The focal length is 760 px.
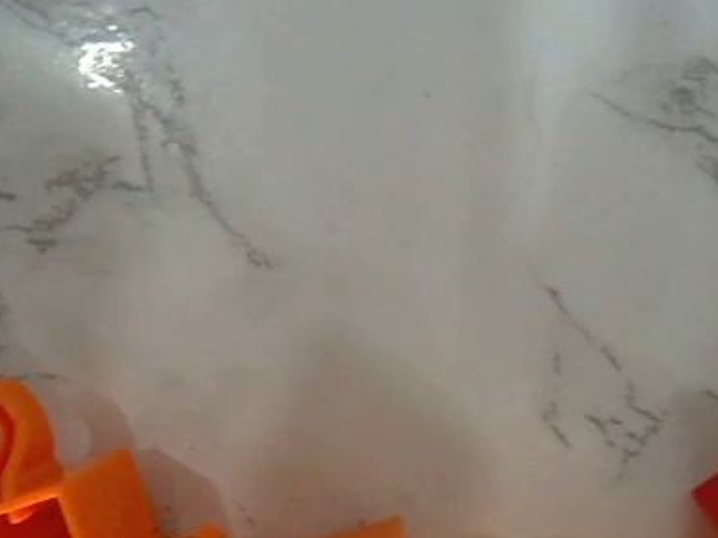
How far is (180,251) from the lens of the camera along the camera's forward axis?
0.378 ft

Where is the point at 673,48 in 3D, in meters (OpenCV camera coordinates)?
(0.045, -0.031, 0.106)

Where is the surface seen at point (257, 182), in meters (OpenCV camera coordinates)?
(-0.015, -0.013, 0.114)

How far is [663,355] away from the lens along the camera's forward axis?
107 millimetres

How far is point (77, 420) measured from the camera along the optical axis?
0.387ft

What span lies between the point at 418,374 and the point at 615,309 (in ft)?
0.100

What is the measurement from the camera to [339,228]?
0.112 metres

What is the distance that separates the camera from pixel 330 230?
11.2 cm

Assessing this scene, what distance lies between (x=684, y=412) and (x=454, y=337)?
35 mm

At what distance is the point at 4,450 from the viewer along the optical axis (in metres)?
0.102

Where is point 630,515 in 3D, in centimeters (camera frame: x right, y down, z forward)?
(4.0, 3.7, 10.8)

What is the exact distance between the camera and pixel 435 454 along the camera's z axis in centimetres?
11.1

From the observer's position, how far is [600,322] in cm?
10.8

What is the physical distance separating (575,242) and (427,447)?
0.037m

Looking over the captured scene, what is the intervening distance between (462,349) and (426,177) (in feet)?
0.085

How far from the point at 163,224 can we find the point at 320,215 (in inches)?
0.94

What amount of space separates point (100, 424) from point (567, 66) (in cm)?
8.8

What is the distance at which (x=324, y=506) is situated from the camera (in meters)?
0.113
